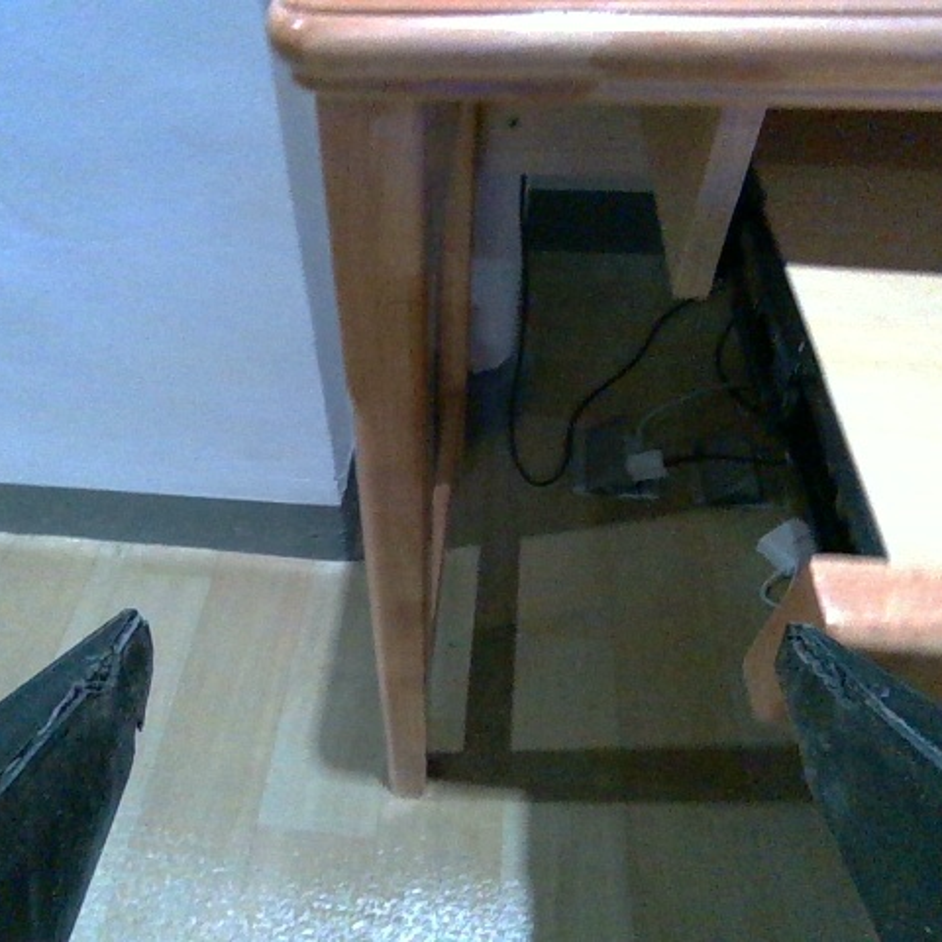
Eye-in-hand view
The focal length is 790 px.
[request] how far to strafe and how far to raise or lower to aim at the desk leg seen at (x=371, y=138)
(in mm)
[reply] Left: 17mm, then up: 37mm.
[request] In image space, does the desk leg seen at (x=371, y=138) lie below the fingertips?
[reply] No.
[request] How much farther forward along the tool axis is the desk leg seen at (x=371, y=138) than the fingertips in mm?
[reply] 217mm.
